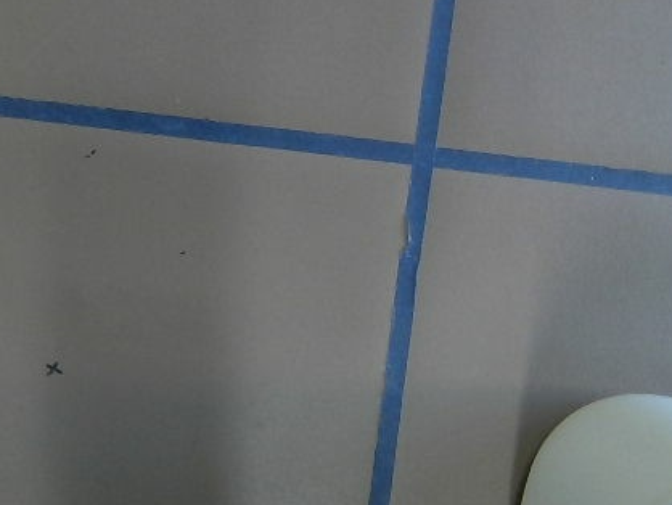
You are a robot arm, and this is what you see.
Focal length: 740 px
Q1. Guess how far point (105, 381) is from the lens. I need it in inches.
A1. 14.2

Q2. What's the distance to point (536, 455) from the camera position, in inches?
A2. 14.7

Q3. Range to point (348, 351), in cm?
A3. 36.5

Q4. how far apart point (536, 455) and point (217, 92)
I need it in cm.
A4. 23.5

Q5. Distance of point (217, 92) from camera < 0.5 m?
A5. yes

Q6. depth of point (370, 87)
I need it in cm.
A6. 35.5

